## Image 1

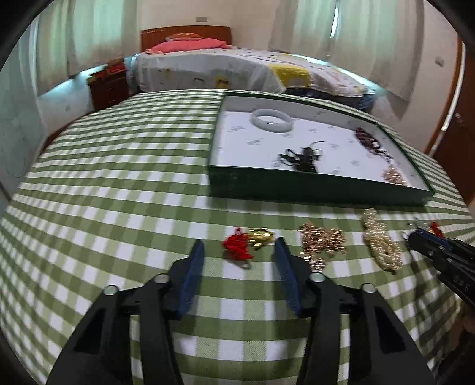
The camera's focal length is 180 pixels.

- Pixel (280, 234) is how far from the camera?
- 142 millimetres.
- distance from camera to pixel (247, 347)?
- 84 millimetres.
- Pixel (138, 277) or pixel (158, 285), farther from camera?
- Pixel (138, 277).
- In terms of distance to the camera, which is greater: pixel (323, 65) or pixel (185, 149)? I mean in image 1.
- Pixel (323, 65).
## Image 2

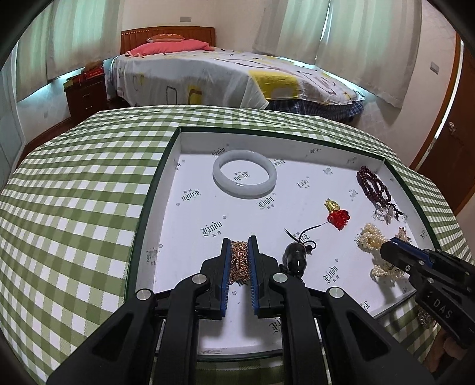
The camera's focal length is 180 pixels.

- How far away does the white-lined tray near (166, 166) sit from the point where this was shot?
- 157 millimetres.
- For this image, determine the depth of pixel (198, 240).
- 140 millimetres.
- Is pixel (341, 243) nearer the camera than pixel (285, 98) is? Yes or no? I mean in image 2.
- Yes.
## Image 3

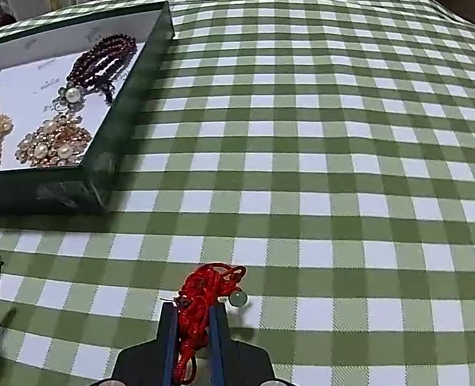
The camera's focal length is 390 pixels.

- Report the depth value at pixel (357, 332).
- 140 millimetres.
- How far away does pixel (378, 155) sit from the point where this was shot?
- 205 millimetres.
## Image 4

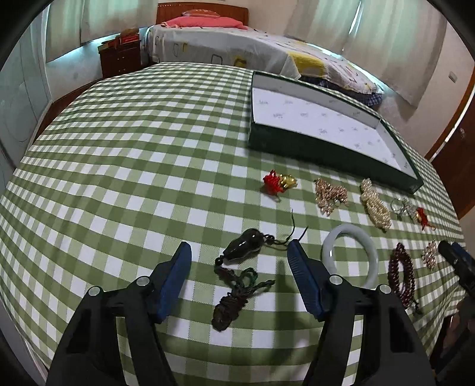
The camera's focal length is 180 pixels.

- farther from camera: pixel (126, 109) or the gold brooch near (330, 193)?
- Pixel (126, 109).
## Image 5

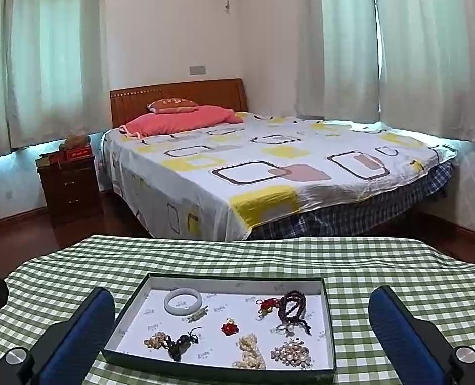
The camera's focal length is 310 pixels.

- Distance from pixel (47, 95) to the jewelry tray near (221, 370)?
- 2584 millimetres.
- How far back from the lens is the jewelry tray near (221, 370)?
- 353 millimetres.
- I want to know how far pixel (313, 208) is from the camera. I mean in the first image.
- 163 millimetres.
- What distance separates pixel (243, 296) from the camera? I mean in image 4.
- 108 millimetres.
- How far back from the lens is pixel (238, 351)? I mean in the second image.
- 86 millimetres.
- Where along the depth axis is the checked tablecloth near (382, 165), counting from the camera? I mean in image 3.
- 201 millimetres.
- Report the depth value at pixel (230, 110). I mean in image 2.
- 339 millimetres.
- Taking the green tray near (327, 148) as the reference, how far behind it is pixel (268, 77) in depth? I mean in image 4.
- 111 millimetres.
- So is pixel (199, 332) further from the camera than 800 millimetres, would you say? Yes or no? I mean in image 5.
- No.
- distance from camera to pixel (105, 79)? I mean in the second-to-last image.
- 309 millimetres.
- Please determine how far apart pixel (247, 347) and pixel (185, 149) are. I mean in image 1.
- 210 millimetres.
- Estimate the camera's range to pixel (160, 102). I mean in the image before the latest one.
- 238 millimetres.
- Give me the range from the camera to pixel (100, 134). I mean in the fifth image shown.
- 2463 millimetres.
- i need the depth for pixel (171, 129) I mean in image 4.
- 202 millimetres.
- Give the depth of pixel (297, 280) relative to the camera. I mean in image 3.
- 158 millimetres.
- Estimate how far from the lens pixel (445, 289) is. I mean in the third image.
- 148 millimetres.
